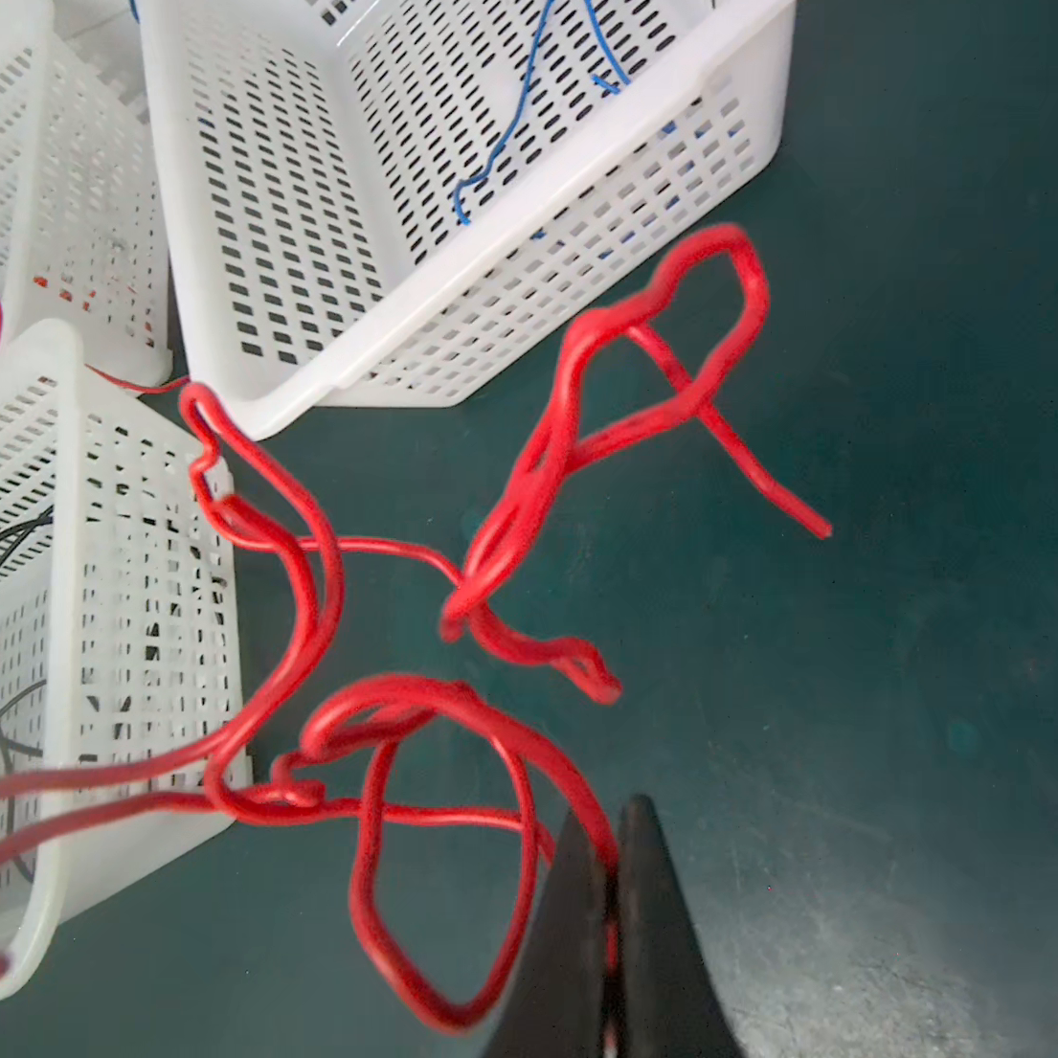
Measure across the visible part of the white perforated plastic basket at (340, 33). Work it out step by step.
Real size ≈ 25.7 cm
Edges: (160, 174), (754, 174)
Apparent size = 754 - 160 = 594 px
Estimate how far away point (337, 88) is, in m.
0.409
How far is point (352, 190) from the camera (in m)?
0.366
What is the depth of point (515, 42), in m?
0.350
